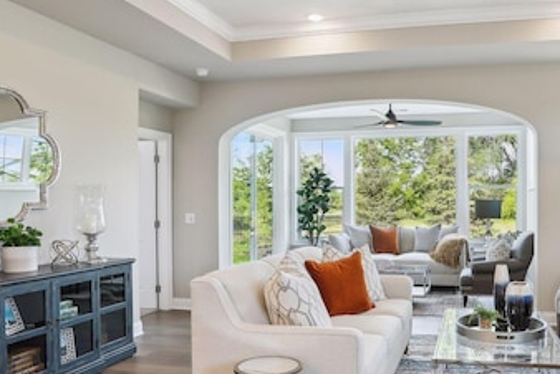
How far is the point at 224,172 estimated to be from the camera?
628cm

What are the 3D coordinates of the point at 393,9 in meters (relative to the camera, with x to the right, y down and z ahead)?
(0.97, -1.50, 4.34)

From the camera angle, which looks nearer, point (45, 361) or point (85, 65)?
point (45, 361)

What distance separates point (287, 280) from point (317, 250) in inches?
46.5

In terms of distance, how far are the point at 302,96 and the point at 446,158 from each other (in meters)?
3.43

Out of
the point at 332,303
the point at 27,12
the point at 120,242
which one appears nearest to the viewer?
the point at 332,303

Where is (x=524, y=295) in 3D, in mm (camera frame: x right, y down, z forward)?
(1361, 606, 2682)

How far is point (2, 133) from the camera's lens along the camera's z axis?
4.01m

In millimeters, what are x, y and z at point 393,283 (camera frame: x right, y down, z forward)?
(911, 775, 4023)

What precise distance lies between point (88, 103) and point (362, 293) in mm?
2832

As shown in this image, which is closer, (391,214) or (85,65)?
(85,65)

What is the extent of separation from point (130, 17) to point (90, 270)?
6.16 feet

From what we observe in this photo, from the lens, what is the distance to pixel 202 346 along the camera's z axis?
105 inches

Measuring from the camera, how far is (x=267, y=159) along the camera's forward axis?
28.1 feet

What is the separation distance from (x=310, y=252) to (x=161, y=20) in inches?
81.9

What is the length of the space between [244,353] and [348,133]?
649cm

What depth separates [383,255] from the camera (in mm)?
7364

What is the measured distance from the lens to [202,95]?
6.21 meters

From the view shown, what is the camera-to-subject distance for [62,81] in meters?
4.48

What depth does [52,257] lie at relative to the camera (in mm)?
4369

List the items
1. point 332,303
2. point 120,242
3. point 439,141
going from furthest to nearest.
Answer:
1. point 439,141
2. point 120,242
3. point 332,303

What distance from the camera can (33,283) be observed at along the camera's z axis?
3.63m

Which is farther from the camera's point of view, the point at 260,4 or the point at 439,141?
the point at 439,141
